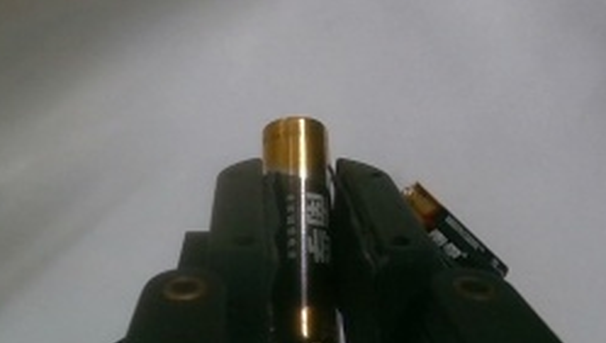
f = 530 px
Quick one: depth of pixel x=285, y=18?
24.4 centimetres
Looking from the camera, how much further away is pixel x=565, y=169 than pixel x=71, y=232?
9.5 centimetres
Range to pixel x=174, y=297?
6.6 centimetres
Camera distance of pixel x=315, y=105?
23.0 centimetres
Next: depth of pixel x=368, y=117 minus depth of pixel x=15, y=83.
5.3 centimetres
distance pixel x=285, y=18 and pixel x=315, y=105
4.6 centimetres
